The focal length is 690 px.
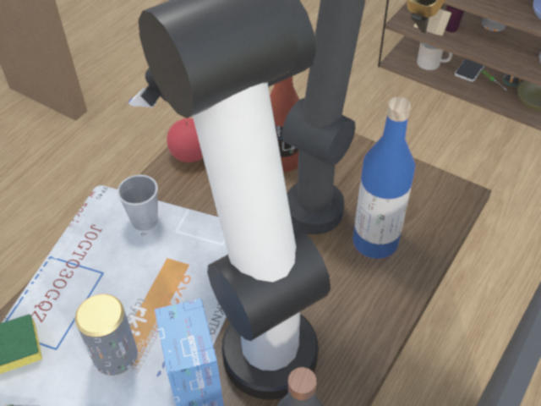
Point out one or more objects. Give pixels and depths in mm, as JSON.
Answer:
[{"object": "cup", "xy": [139, 193], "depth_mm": 1164}, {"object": "bottle", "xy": [385, 186], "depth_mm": 989}, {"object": "box", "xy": [189, 354], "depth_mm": 834}, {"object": "can", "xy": [106, 334], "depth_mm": 907}]

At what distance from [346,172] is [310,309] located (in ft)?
0.974

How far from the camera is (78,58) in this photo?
2.647m

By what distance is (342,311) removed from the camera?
3.478ft

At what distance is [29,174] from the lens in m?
2.258

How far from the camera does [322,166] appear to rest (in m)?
1.056

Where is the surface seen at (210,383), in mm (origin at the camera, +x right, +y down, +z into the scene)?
(-76, 229, 870)

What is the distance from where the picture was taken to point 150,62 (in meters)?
0.682

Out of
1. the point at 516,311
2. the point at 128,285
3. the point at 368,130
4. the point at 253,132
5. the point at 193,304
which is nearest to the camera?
the point at 253,132

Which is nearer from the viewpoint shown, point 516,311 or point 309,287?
point 309,287

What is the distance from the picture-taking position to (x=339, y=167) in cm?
125.5

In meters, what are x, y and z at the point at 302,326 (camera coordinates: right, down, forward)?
(0.046, 0.181, 1.004)

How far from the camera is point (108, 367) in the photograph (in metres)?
0.972

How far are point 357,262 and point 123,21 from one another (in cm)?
201.8

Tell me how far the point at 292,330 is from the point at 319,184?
0.898ft

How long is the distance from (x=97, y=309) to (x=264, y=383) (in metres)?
0.249

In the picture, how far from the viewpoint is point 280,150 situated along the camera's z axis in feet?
3.961

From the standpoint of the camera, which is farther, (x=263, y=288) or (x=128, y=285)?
(x=128, y=285)
